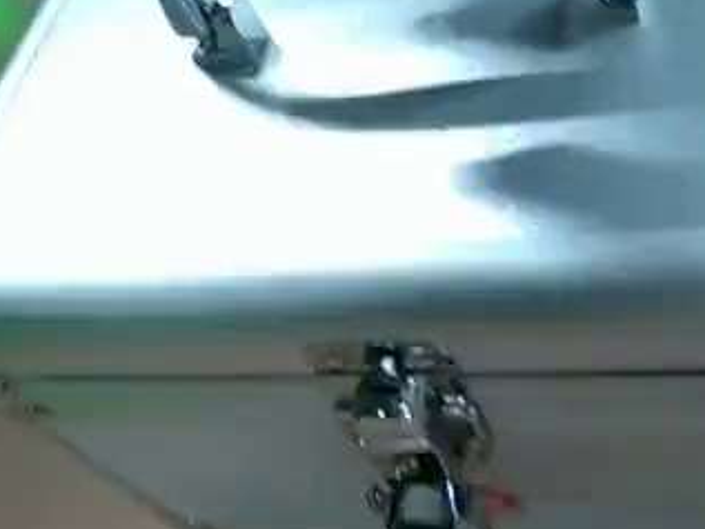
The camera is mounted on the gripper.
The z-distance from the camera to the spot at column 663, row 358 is 16 centimetres.
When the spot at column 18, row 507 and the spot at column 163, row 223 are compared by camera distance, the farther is the spot at column 18, row 507.
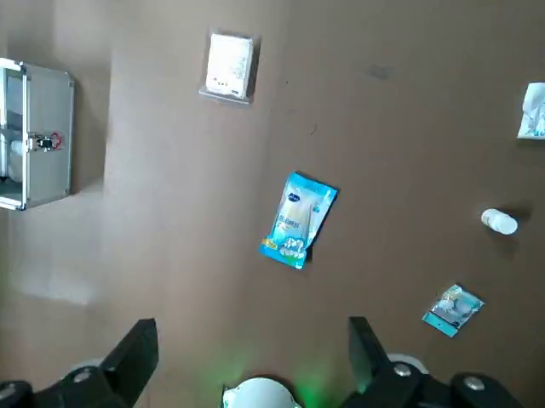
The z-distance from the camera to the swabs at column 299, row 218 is 64 centimetres.
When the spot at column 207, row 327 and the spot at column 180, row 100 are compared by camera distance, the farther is the spot at column 207, row 327.
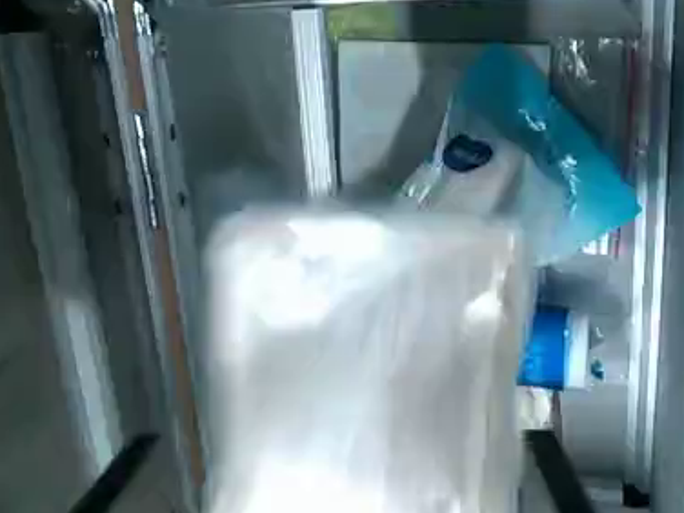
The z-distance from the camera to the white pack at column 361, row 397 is 17 centimetres.
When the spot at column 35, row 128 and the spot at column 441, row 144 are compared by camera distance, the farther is the spot at column 441, row 144.
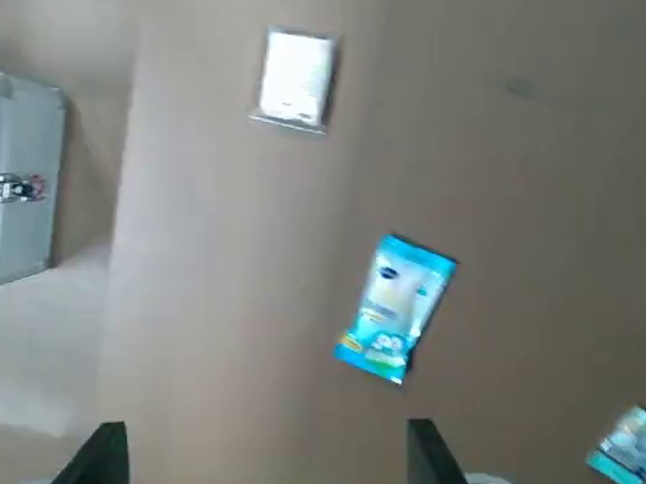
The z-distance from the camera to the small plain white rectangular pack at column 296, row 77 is 58 centimetres.
